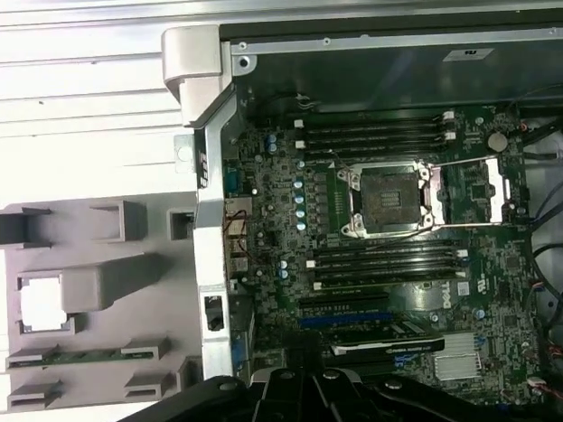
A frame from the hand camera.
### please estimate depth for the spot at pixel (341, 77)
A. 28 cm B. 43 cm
A.

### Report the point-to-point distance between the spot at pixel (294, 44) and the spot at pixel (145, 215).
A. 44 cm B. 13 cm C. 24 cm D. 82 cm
C.

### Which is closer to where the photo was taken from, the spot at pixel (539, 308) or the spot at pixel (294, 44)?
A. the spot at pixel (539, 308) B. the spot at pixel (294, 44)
B.

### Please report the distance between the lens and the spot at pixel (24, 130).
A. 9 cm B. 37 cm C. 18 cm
B.

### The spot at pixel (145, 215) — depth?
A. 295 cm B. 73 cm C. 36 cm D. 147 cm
C.

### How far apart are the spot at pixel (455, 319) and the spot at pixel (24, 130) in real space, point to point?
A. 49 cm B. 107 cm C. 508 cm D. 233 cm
A.

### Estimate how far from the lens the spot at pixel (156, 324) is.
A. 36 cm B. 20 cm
A.

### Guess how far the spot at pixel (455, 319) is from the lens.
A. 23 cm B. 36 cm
B.

